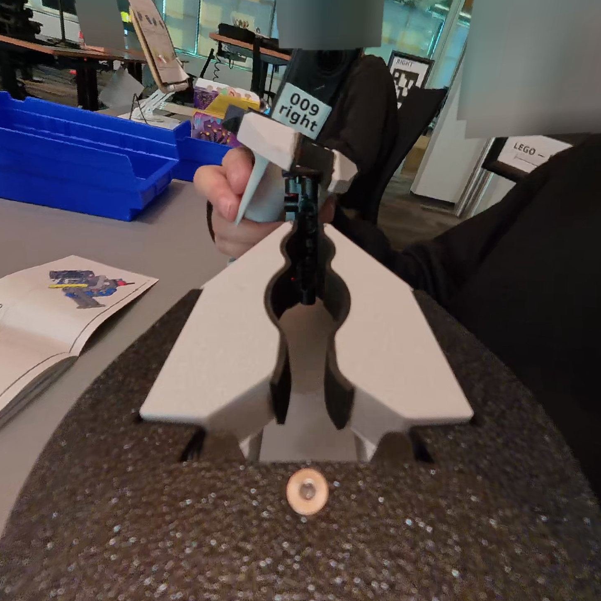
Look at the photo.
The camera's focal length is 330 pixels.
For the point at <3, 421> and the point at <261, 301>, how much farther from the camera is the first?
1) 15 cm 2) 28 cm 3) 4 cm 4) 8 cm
1)
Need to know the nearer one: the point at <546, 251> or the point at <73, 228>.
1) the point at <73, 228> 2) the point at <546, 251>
2)
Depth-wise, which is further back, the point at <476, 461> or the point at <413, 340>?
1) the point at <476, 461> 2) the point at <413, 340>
2)
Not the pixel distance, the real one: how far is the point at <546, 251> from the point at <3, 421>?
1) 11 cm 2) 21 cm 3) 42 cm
3)
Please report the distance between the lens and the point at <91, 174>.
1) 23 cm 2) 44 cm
2)
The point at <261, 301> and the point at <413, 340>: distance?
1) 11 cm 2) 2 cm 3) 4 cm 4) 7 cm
3)
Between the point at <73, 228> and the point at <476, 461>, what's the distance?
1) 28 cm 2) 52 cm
2)
